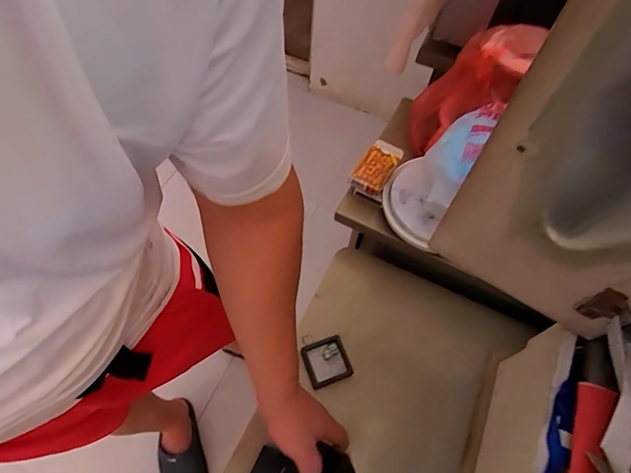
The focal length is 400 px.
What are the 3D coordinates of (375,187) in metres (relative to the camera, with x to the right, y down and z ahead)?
(0.100, -0.082, 0.671)

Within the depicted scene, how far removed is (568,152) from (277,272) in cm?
41.2

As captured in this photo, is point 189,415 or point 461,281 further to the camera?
point 189,415

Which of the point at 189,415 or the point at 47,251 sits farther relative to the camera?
the point at 189,415

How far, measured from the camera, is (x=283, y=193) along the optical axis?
352mm

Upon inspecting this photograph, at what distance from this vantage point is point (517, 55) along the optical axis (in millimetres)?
567

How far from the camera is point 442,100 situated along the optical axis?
71.4 cm

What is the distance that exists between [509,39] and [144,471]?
52.98 inches

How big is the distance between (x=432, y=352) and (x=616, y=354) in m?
0.30

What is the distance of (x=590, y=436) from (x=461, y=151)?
36.4 cm

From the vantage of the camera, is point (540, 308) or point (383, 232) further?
point (383, 232)

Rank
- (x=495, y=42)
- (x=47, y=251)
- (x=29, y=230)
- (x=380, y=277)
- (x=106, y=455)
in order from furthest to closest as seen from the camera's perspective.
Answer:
1. (x=106, y=455)
2. (x=380, y=277)
3. (x=495, y=42)
4. (x=47, y=251)
5. (x=29, y=230)

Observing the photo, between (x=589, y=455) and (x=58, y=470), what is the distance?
1274 millimetres

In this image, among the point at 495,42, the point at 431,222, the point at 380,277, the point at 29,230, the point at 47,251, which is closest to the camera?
the point at 29,230

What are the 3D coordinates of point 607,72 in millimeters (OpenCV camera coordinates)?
(246, -138, 341)

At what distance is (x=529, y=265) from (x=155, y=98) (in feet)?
1.32

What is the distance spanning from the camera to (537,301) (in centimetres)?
46.8

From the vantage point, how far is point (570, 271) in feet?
1.35

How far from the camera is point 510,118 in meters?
0.33

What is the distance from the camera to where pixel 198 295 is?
0.58 meters

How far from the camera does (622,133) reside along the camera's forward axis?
1.312ft

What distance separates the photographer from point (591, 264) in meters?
0.39

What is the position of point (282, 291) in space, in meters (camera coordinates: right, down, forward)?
(-0.033, 0.055, 0.400)
